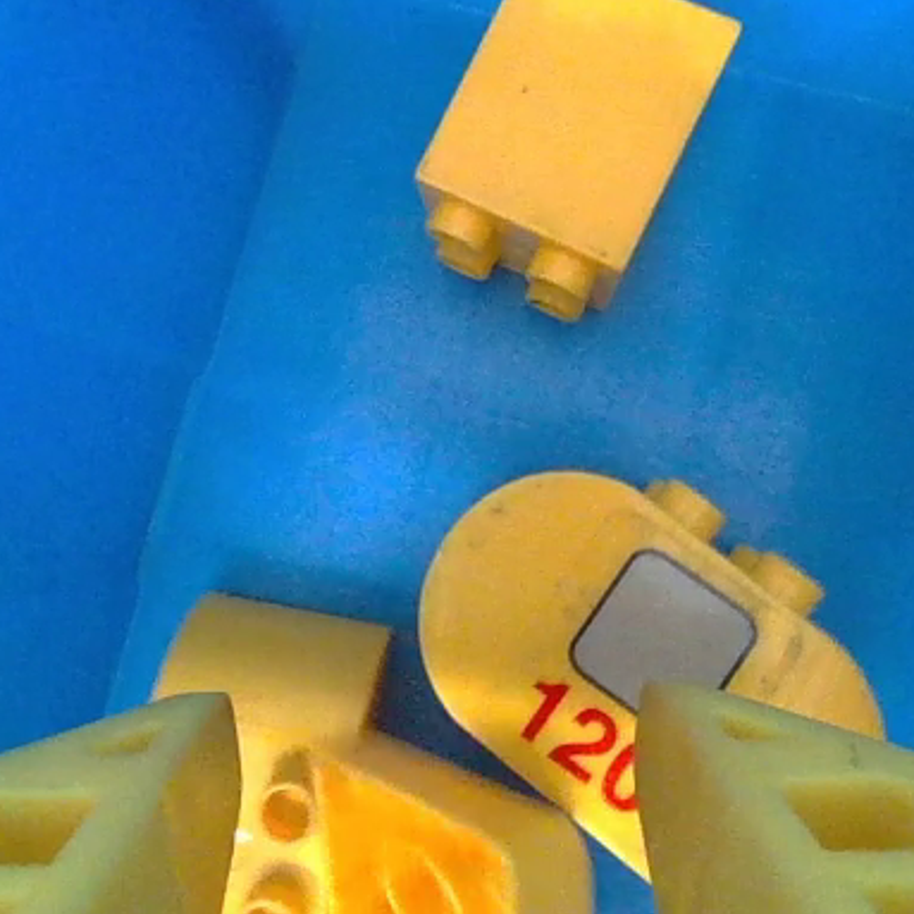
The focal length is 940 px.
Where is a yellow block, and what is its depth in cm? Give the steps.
Pixel: (571, 118)
Edge pixels: (463, 81), (667, 180)
Size in the image = sqrt((667 - 463)^2 + (180 - 81)^2) = 227 px
Actual size: about 3.1 cm
Depth = focal length * actual size / size in the image = 940 * 3.1 / 227 = 12.8 cm
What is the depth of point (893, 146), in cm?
15.1
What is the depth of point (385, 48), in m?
0.16
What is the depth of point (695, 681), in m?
0.11
